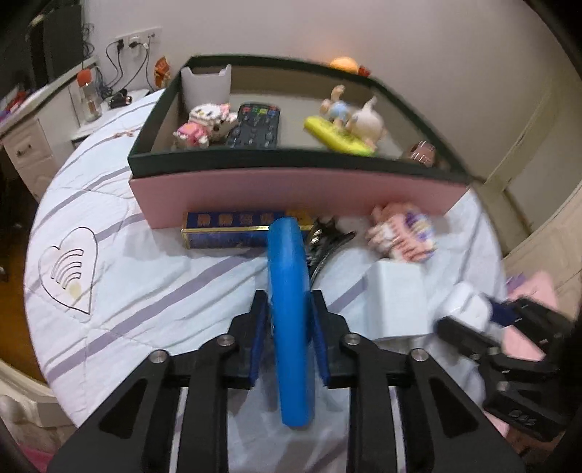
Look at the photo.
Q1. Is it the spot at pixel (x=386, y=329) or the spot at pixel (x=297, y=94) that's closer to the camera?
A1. The spot at pixel (x=386, y=329)

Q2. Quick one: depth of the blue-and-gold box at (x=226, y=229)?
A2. 12.4 centimeters

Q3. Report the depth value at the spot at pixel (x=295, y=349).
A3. 9.0 centimeters

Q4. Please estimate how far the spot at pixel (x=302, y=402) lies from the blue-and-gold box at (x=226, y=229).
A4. 9.9 centimeters

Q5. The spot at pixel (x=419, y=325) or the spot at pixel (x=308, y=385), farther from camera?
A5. The spot at pixel (x=419, y=325)

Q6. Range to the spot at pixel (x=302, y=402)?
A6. 8.1 centimeters

